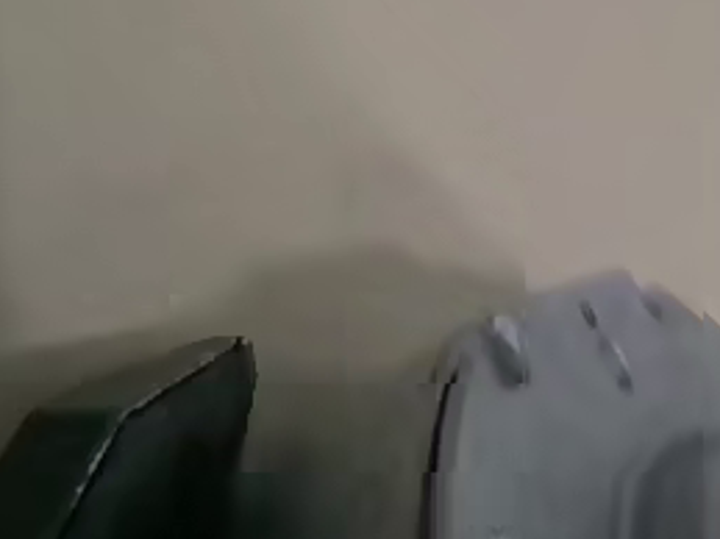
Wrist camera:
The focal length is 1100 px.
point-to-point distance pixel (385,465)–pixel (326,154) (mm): 63
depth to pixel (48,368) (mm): 101
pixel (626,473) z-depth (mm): 83
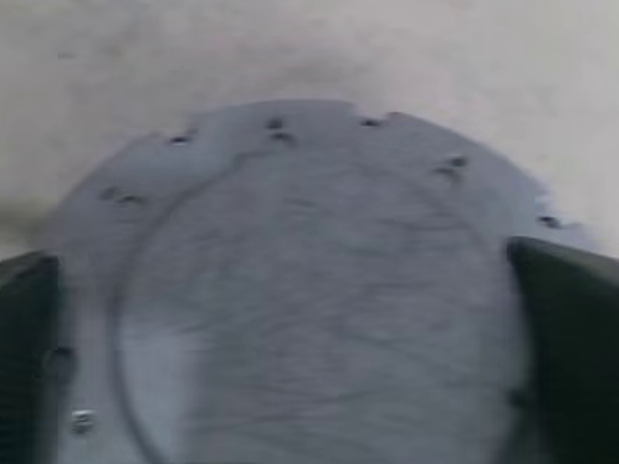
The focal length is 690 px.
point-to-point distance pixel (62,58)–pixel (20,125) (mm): 20
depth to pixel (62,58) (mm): 151
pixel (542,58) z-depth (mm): 188
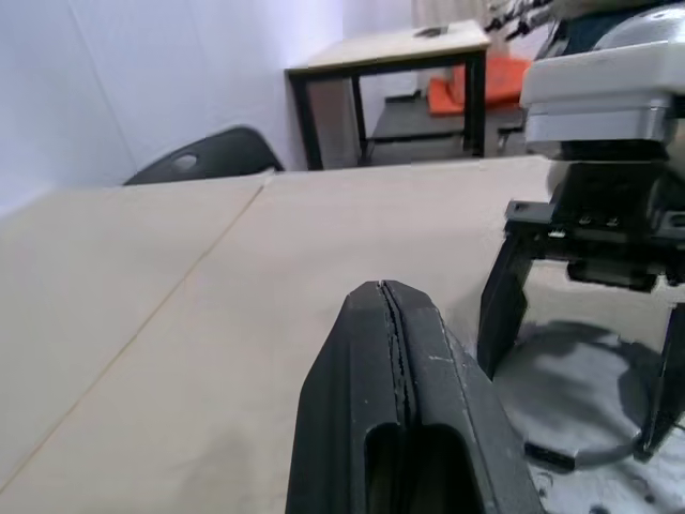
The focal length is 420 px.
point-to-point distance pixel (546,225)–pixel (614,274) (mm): 37
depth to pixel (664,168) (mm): 154
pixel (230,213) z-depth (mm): 481
